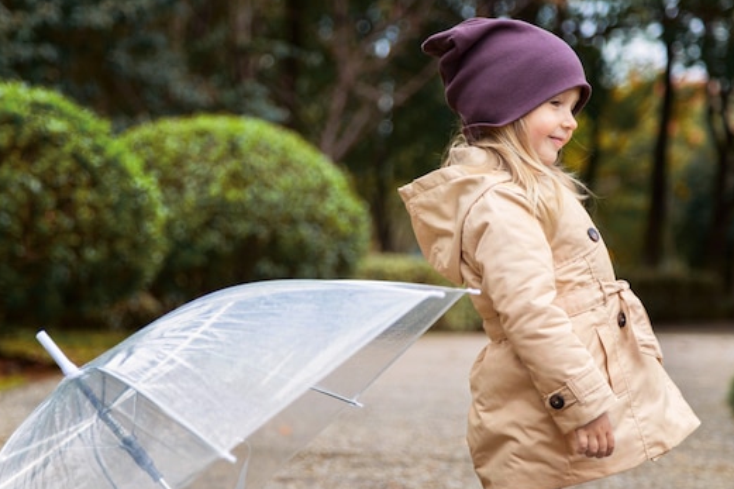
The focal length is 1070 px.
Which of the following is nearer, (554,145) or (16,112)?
(554,145)

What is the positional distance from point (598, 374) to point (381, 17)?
1504 centimetres

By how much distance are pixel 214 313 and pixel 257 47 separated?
12.7 metres

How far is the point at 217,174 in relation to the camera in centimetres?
996

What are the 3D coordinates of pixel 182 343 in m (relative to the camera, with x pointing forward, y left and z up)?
(2.01, 0.35, -0.19)

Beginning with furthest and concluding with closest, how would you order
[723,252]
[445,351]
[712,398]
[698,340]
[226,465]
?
[723,252] > [698,340] > [445,351] > [712,398] > [226,465]

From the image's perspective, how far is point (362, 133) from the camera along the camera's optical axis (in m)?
16.5

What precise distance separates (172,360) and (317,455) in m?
2.95

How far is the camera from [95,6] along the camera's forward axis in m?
11.8

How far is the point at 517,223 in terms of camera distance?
217 cm

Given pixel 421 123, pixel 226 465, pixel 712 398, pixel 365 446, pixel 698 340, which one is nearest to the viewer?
pixel 226 465

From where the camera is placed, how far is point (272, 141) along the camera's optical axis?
1021 cm

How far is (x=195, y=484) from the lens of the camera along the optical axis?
203 cm

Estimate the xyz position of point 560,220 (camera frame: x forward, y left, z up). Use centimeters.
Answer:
(229, -41, 5)

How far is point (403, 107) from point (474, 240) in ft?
49.9

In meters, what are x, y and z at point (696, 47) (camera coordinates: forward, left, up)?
(8.38, -2.57, 1.54)

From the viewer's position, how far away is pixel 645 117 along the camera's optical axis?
23988 mm

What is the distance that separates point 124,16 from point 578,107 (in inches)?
412

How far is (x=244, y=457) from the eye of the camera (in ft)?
7.32

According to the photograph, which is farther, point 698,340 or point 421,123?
point 421,123

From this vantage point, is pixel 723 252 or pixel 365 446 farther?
pixel 723 252

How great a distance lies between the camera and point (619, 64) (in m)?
17.2

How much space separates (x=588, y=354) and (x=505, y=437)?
273 millimetres
